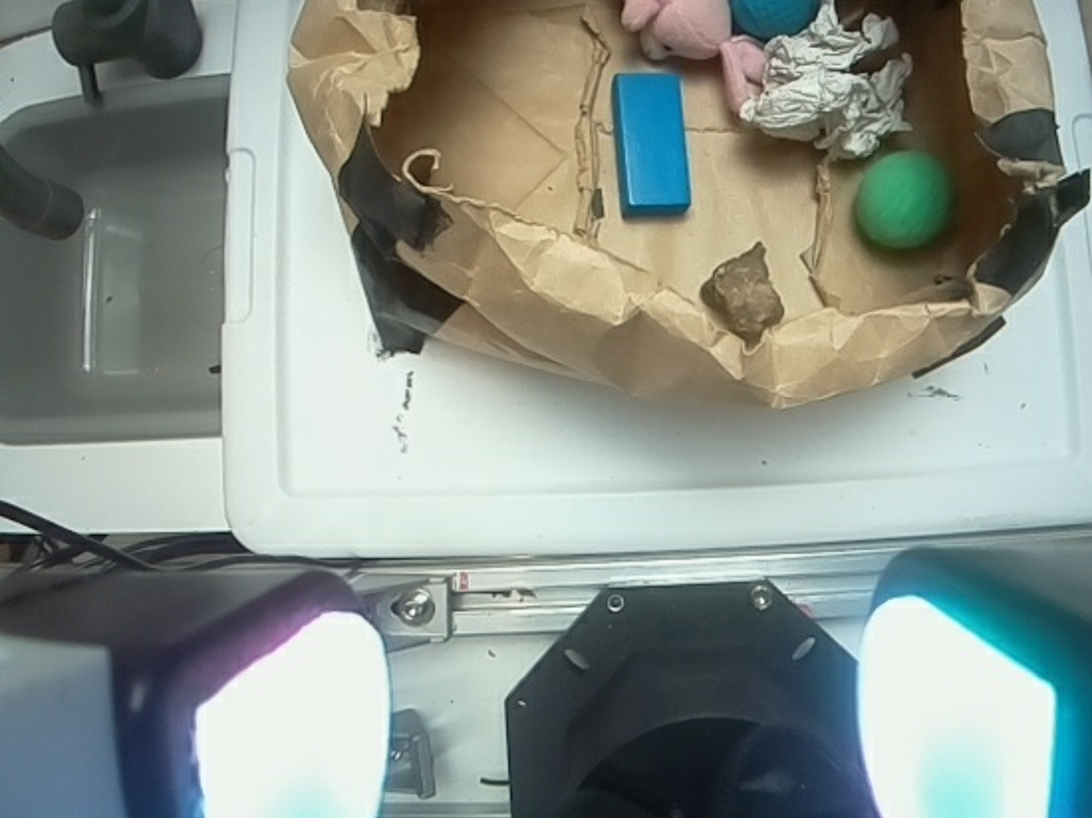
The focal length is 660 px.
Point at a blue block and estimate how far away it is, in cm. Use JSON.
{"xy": [648, 143], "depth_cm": 29.1}
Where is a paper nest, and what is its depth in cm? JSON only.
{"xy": [830, 88], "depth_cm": 26.3}
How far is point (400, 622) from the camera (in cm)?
29.4
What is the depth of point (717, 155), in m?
0.300
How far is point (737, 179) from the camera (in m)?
0.299
